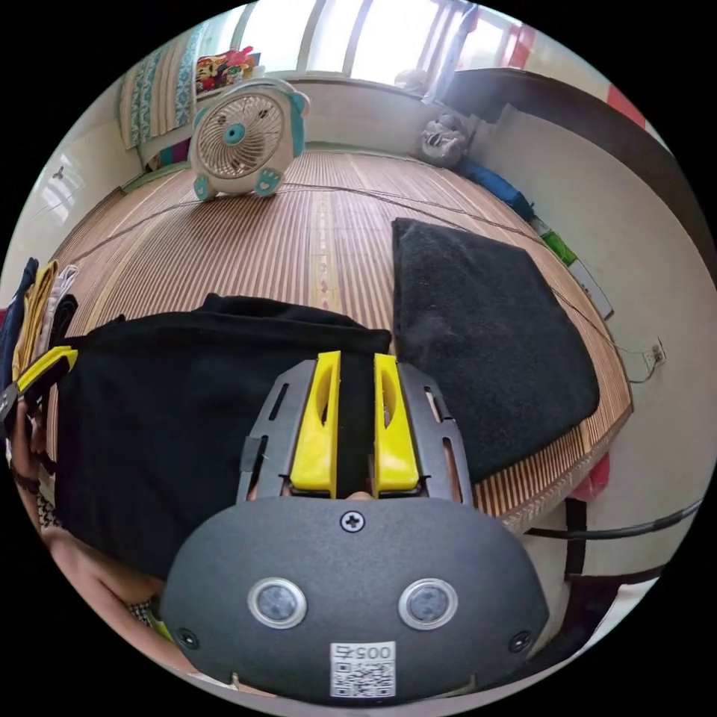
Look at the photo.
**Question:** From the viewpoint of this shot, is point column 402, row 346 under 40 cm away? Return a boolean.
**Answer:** True

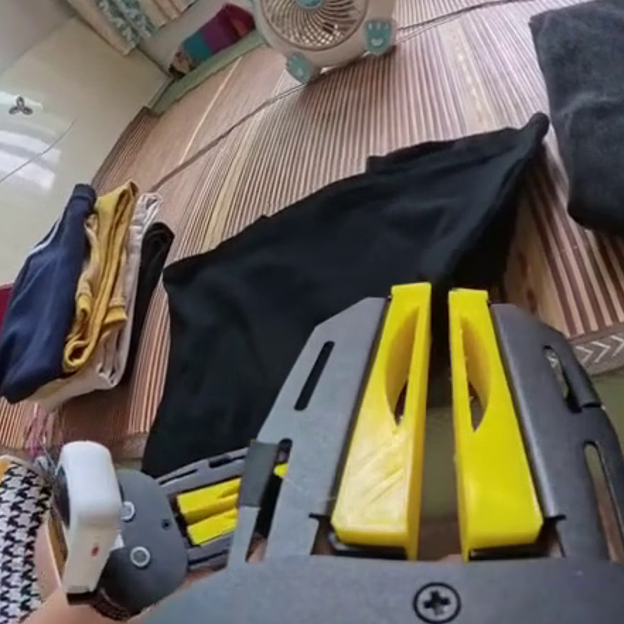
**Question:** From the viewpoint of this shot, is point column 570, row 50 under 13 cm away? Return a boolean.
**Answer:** False

